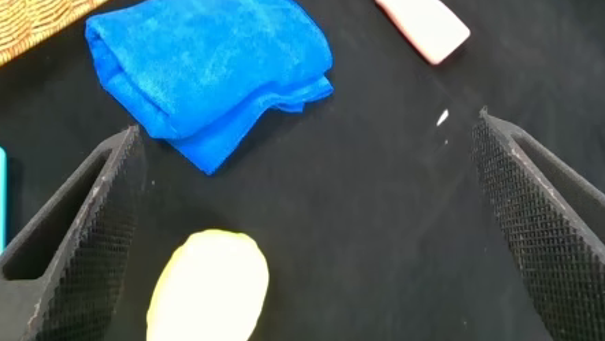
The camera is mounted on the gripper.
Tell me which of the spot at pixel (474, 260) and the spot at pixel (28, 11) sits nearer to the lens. Should be the spot at pixel (28, 11).
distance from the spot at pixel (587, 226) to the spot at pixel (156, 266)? Approximately 232 mm.
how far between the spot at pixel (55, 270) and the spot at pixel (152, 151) Around 230 mm.
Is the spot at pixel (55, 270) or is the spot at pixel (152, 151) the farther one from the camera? The more distant is the spot at pixel (152, 151).
